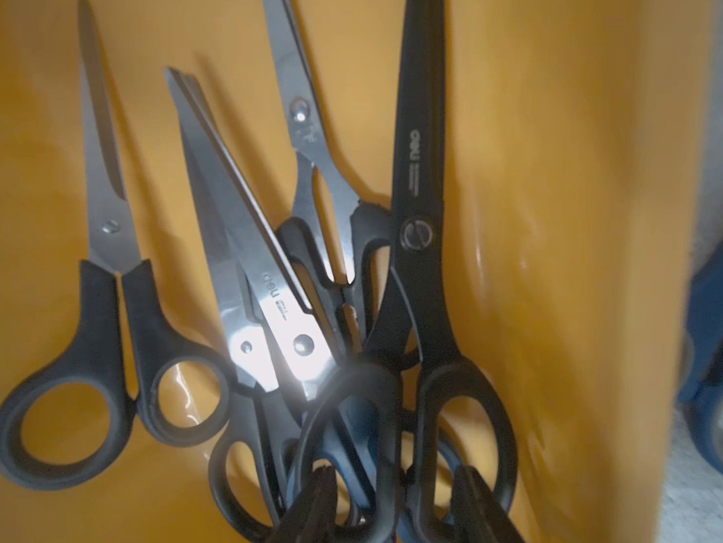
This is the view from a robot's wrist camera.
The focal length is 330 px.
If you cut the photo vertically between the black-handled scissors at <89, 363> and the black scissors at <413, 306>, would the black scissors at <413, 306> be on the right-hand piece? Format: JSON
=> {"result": "yes"}
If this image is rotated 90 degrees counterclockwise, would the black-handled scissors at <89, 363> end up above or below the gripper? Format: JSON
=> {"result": "below"}
